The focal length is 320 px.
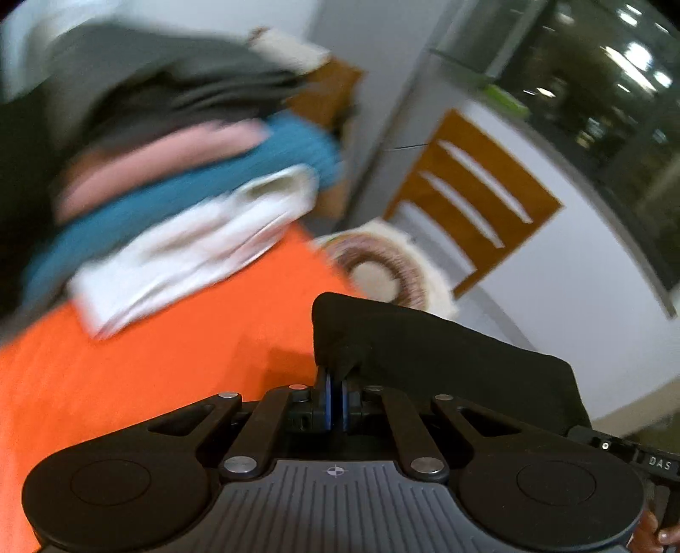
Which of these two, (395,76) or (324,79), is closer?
(324,79)

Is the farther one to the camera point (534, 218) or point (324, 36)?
point (324, 36)

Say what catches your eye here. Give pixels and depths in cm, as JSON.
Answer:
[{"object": "black garment", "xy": [446, 362], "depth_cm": 17.8}, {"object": "orange patterned cloth", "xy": [149, 366], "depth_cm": 25.7}, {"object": "wooden chair", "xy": [472, 196], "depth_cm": 81.7}]

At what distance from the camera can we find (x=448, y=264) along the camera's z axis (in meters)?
1.71

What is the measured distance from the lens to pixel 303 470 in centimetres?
5.9

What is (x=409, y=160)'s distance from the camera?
1.07 m

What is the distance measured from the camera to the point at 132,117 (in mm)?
177

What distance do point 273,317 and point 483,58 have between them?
1.24 meters

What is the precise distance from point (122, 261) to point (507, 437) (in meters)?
0.32

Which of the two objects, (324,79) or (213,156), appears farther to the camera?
(324,79)

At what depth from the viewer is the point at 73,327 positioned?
0.24m

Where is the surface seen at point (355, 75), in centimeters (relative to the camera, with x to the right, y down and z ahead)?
(5.0, -54.3, 65.4)

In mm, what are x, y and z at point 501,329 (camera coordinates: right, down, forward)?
(931, 200, 1599)

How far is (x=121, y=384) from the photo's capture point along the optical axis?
237 millimetres

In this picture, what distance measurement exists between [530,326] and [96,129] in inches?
73.52

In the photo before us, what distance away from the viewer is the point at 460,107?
111.4 centimetres

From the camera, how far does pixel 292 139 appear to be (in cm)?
32.9

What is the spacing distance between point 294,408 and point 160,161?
23.8cm
